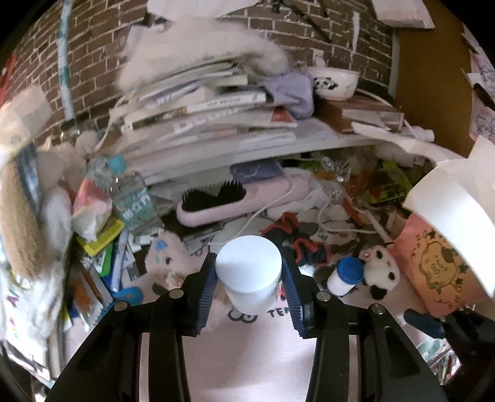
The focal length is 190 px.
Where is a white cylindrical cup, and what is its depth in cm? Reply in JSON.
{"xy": [248, 265], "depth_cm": 10.8}
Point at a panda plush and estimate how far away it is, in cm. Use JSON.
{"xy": [382, 274], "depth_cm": 16.0}
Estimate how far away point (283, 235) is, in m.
0.184
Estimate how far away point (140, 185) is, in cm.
20.6
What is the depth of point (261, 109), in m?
0.285
